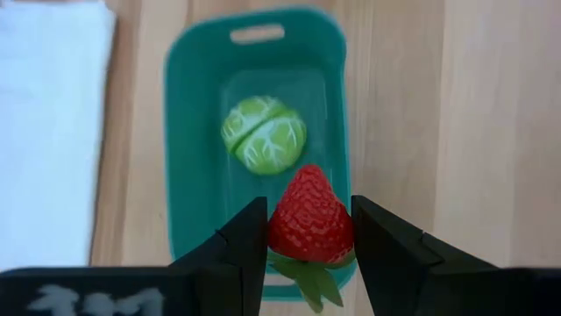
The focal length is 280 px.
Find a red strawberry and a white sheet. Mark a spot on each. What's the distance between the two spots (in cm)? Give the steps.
Red strawberry: pixel (310, 223), depth ~ 9.0 cm
White sheet: pixel (55, 34), depth ~ 24.2 cm
Gap across the image ~ 24.0 cm
Depth gap = 24.2 - 9.0 = 15.2 cm
Straight-line distance = sqrt(gap across the image**2 + depth gap**2) = sqrt(24.0**2 + 15.2**2) = 28.4 cm
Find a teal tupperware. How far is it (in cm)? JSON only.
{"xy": [221, 70], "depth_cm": 19.8}
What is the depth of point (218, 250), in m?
0.064
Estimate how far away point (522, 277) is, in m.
0.037
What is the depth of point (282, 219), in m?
0.093
